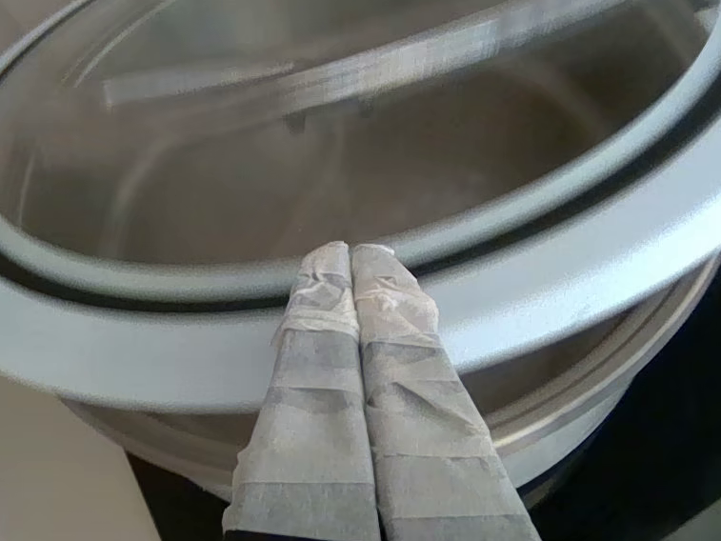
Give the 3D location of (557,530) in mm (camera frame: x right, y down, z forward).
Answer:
(93, 123, 299)

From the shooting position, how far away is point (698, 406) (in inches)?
12.91

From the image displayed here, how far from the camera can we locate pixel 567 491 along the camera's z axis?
1.017 feet

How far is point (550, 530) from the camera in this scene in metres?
0.299

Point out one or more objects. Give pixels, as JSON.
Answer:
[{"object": "pot", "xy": [603, 408]}]

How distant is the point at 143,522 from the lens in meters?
0.311

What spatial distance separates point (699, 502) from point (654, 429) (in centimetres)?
3.8

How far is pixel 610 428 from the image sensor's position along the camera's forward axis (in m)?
0.325

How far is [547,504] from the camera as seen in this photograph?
0.307 meters

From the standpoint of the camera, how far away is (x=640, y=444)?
320 millimetres

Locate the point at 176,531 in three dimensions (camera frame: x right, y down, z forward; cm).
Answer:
(-9.5, 13.5, 30.6)

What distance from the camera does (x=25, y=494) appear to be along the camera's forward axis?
326 mm

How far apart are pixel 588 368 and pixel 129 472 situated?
247 mm
